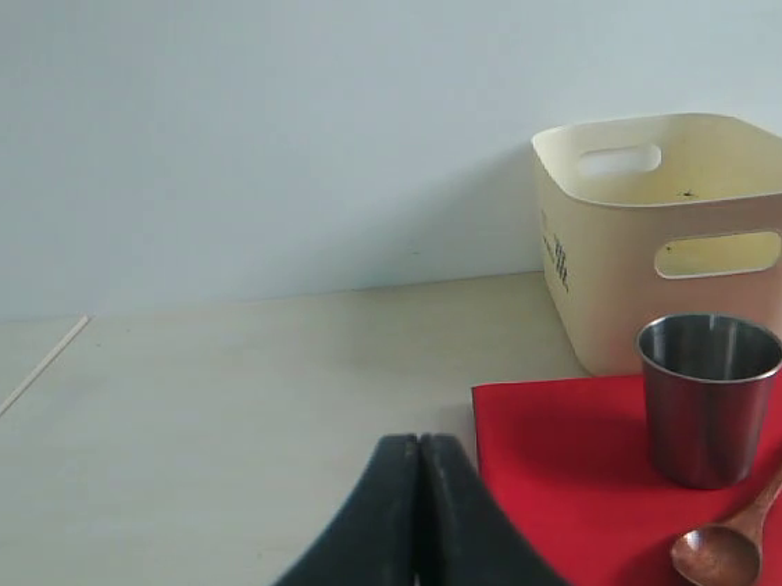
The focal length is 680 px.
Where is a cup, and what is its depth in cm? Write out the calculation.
Location: (709, 396)
Endpoints: (710, 314), (710, 488)
Size in pixels = 488 − 314 = 174 px
True size ≈ 9.6 cm
Depth = focal length × true size ÷ size in pixels = 680 × 9.6 ÷ 174 = 37.5 cm
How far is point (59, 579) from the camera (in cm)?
38.5
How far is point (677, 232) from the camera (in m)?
0.42
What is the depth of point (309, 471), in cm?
44.7
